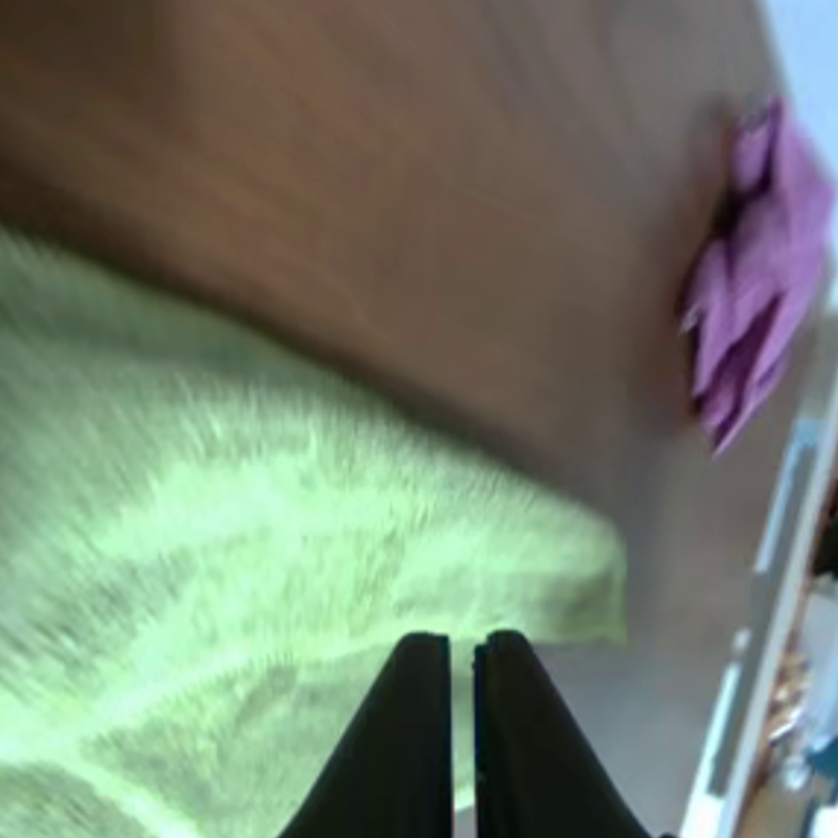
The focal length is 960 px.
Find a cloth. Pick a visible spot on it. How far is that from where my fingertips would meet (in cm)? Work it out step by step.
Where the fingertips would meet: pixel (437, 676), depth: about 9.5 cm
Cloth: pixel (754, 279), depth: about 48.7 cm
Ahead = object depth - fingertip depth = 48.7 - 9.5 = 39.2 cm
Right of the fingertips: about 15.8 cm
Down from the fingertips: about -6.4 cm
Total distance = sqrt(ahead^2 + right^2 + down^2) = sqrt(39.2^2 + 15.8^2 + (-6.4)^2) = 42.7 cm
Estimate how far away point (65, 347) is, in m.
0.149
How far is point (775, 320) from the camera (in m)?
0.505
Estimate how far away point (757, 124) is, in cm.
49.8
